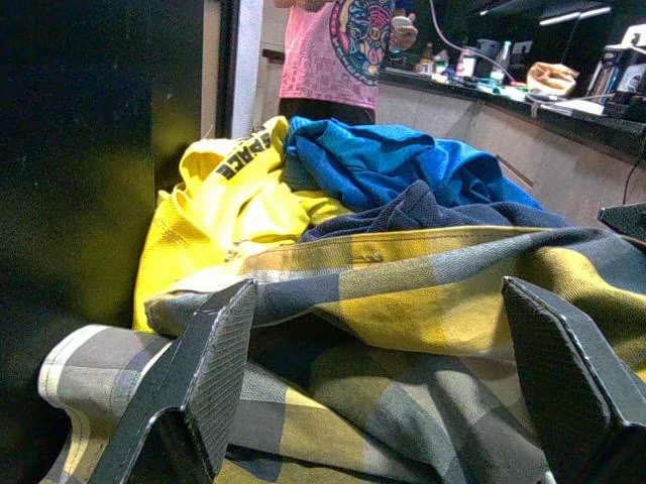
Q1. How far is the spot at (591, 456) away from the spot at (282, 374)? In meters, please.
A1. 0.141 meters

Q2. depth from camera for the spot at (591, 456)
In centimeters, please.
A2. 6.9 centimeters

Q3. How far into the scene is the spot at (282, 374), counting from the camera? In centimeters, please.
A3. 19.1 centimeters

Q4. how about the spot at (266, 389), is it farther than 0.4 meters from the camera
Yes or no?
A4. no

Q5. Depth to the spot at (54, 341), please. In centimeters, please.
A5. 21.6 centimeters

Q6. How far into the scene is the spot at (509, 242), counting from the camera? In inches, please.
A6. 5.9 inches

